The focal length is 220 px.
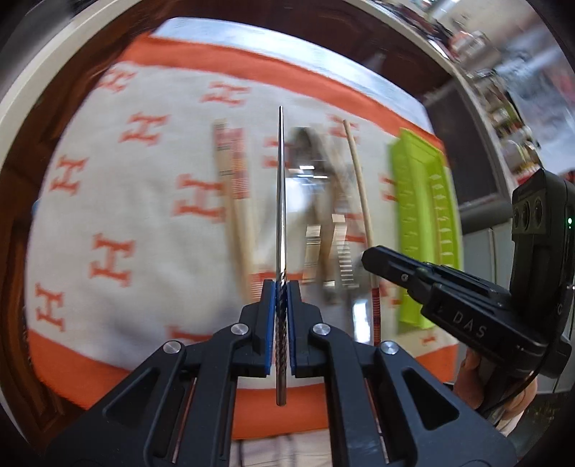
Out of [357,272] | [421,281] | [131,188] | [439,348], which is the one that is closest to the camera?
[421,281]

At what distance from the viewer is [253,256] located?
0.20m

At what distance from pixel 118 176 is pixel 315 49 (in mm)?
416

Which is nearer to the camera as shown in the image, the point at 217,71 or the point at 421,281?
the point at 421,281

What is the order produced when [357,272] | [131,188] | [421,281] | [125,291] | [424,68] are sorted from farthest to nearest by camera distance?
1. [424,68]
2. [357,272]
3. [131,188]
4. [125,291]
5. [421,281]

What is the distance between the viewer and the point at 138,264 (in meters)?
0.16

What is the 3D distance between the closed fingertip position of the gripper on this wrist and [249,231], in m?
0.09

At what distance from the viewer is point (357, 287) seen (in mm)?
228

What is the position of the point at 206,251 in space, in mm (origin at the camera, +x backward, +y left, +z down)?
(-188, 66, 23)

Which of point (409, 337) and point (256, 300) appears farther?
point (409, 337)

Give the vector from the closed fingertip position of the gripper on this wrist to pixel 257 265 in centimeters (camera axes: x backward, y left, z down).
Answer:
(-7.0, 2.2, 0.1)

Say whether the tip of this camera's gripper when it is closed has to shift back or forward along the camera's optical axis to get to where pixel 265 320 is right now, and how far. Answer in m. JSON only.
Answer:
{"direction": "back", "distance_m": 0.049}

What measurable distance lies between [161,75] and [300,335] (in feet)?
1.05

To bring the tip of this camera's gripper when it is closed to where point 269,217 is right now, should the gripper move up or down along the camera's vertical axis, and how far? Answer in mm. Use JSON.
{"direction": "up", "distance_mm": 43}

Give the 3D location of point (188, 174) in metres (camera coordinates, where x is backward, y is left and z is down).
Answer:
(-0.197, 0.091, -0.050)

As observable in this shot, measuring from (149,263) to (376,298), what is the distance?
24.3cm

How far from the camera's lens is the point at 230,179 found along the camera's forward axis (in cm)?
21.0

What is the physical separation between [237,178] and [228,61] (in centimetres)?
19.7

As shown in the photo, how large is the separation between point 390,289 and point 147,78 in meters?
0.42

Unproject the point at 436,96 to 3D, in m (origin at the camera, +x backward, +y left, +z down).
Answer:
(-0.679, -0.689, -0.580)

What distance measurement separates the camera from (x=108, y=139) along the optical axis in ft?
0.57

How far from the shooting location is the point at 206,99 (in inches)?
8.78

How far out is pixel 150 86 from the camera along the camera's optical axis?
201mm

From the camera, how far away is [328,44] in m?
0.62

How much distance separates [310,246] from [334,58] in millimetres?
396

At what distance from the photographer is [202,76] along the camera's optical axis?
0.752 feet
